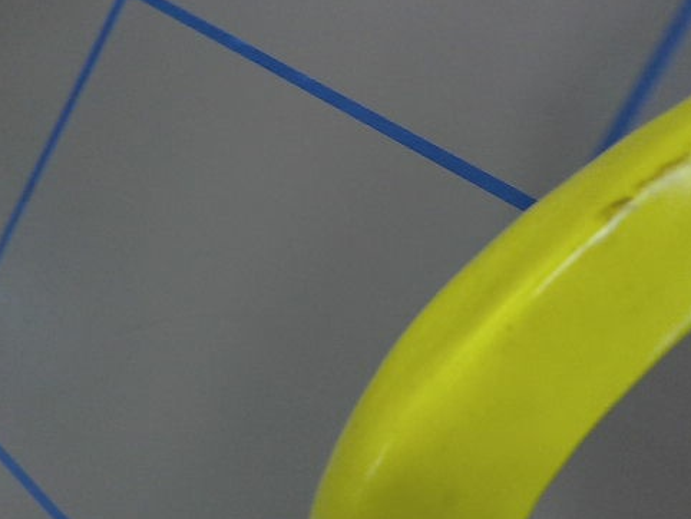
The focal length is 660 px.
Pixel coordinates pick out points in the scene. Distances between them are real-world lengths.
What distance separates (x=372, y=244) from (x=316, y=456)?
14.8 cm

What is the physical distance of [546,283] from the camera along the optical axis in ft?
0.332

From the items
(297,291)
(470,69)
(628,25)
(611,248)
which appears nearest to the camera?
(611,248)

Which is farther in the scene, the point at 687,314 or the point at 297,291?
the point at 297,291

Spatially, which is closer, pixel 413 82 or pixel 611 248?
pixel 611 248

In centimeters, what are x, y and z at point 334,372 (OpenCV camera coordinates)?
(-0.7, 7.6, 44.8)

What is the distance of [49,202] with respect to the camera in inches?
22.17

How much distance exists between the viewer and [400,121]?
43.9 cm

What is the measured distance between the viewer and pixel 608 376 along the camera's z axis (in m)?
0.104

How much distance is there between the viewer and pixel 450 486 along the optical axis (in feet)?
0.351

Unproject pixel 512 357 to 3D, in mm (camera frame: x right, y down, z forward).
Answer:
(26, 15, 103)

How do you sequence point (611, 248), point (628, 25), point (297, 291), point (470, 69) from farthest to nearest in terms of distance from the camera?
point (297, 291), point (470, 69), point (628, 25), point (611, 248)

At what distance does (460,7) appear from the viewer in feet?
1.399

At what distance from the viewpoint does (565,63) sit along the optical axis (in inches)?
15.68

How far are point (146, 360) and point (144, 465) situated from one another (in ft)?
0.258

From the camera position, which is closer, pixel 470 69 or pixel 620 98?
pixel 620 98

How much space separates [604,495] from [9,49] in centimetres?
60.0

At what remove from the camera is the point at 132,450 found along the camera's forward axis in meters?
0.512

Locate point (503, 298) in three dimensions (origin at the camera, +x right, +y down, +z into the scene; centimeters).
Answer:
(2.5, 0.6, 10.4)

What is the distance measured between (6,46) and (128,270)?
0.852 ft

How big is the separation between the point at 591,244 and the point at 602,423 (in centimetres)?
31.5

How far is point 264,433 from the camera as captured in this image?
0.467 metres

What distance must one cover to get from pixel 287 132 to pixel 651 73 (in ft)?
0.779
